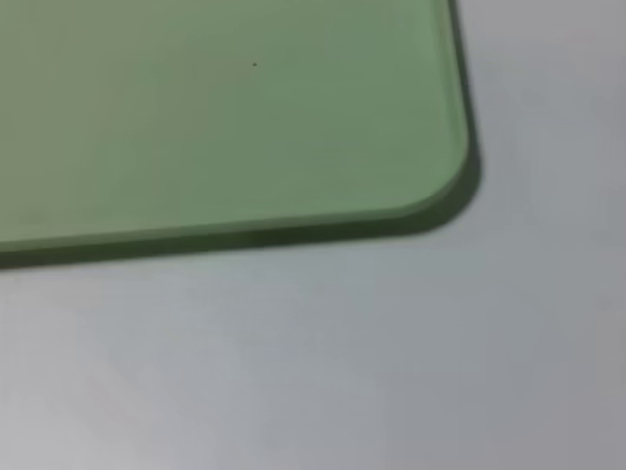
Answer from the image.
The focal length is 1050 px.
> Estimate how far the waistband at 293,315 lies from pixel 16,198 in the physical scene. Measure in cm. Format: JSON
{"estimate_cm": null}
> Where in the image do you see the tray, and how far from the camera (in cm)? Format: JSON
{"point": [151, 33], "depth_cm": 45.0}
